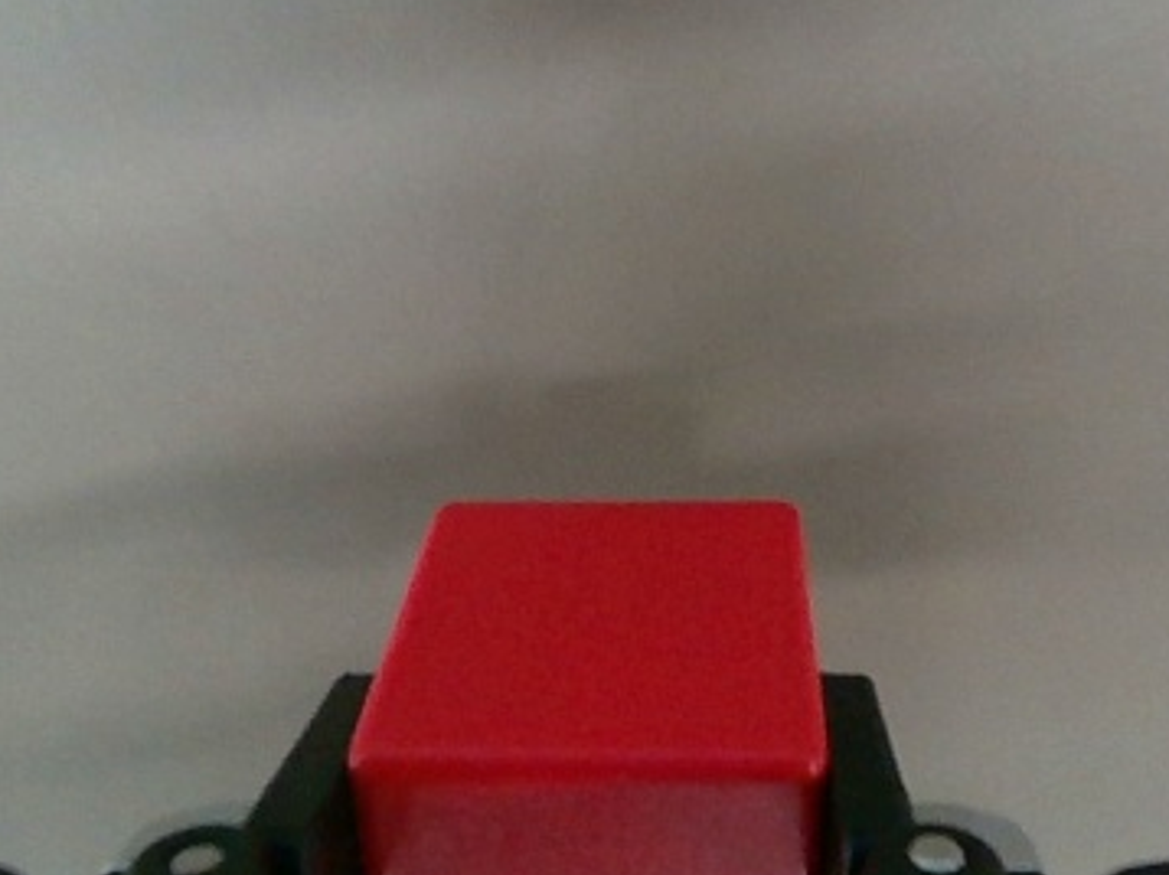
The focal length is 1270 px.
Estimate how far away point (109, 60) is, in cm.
19.2
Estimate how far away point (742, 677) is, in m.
0.14
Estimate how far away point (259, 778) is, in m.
0.24
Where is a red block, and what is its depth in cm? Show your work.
Pixel: (592, 739)
Opposite edges: (354, 767), (824, 767)
Apparent size = 824 − 354 = 470 px
Real size ≈ 4.7 cm
Depth = focal length × real size ÷ apparent size = 1270 × 4.7 ÷ 470 = 12.7 cm
